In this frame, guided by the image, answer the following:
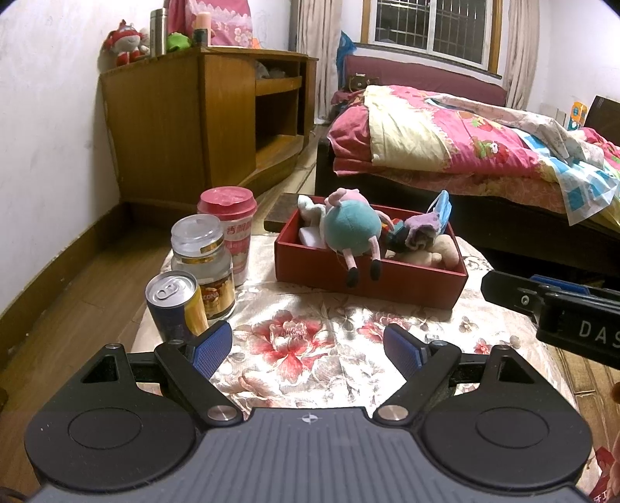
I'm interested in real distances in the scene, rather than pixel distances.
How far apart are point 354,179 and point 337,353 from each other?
459 millimetres

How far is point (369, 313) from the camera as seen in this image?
399mm

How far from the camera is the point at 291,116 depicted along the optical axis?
1563 millimetres

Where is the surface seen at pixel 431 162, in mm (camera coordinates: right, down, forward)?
(276, -221, 590)

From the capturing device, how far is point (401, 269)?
386mm

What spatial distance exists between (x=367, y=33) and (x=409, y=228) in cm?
303.2

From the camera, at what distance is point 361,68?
2351mm

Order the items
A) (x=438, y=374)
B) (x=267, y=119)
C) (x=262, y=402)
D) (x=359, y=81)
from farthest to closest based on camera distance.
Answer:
(x=359, y=81) → (x=267, y=119) → (x=262, y=402) → (x=438, y=374)

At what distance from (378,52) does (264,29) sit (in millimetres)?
1251

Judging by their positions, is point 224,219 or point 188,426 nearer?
point 188,426

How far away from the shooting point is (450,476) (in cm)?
3.8

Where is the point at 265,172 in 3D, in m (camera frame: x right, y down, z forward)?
(-0.186, -0.375, 1.188)

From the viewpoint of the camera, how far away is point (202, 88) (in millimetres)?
660

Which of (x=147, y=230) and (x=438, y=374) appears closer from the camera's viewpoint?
(x=438, y=374)

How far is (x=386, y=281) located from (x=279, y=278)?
0.160 m

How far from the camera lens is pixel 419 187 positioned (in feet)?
2.114

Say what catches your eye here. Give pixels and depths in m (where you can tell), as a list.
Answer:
- bed (464, 154): 0.568 m
- floral-covered table (302, 348): 0.345 m
- glass jar (203, 262)
- beige plush (429, 251): 0.421 m
- red box (407, 284): 0.397 m
- red-lidded cup (230, 232)

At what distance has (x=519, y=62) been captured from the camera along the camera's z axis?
6.084ft
